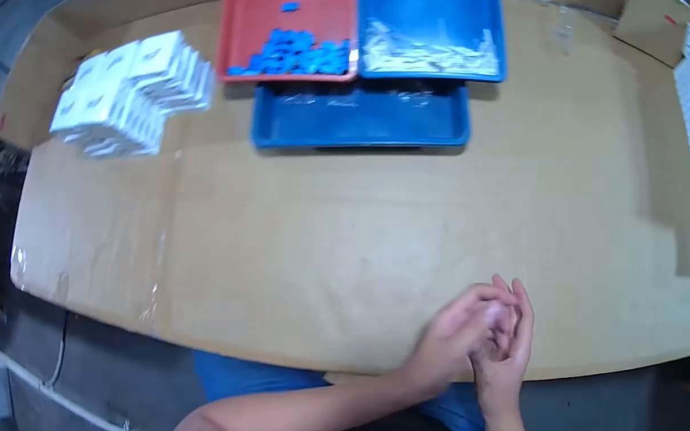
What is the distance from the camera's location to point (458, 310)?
346mm

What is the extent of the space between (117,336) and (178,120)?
1.216 m

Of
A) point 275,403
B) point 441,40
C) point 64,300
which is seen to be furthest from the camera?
point 64,300

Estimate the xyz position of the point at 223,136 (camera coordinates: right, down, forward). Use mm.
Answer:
(-221, -144, 601)

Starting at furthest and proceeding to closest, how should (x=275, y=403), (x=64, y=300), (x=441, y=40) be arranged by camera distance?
(x=64, y=300) → (x=441, y=40) → (x=275, y=403)

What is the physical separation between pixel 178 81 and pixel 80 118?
194 mm

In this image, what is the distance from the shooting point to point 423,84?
1.826 feet

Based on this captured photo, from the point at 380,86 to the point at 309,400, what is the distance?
0.492 meters

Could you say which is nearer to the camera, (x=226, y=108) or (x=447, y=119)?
(x=447, y=119)

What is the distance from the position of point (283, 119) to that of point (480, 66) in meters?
0.344

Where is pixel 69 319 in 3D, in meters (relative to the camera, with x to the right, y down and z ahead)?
(-1.396, 0.537, 1.312)

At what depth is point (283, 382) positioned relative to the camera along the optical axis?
0.522m

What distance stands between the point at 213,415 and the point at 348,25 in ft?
1.956

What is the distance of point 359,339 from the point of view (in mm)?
513

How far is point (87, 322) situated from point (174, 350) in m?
0.516

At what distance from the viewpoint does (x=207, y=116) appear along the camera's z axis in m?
0.620

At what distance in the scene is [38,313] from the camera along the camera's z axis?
52.74 inches

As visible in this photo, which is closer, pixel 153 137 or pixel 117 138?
pixel 117 138

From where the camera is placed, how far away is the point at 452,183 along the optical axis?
530 millimetres

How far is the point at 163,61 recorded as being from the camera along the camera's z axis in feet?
1.631

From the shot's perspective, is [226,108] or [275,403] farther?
[226,108]

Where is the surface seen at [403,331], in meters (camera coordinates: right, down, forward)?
(0.090, 0.176, 0.506)

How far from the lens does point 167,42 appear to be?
50.2 cm
